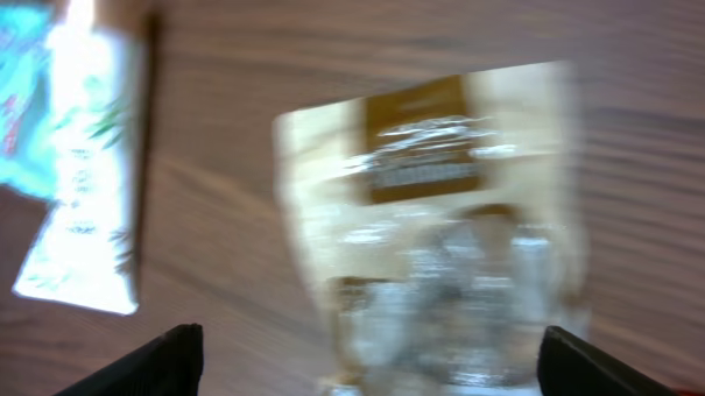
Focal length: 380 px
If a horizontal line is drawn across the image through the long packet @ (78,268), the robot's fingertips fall below it.
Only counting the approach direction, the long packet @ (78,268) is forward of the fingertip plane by 139 millimeters.
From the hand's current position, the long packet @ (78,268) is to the left.
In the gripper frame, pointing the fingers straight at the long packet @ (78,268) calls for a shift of 197 millimeters to the left and 70 millimeters down.
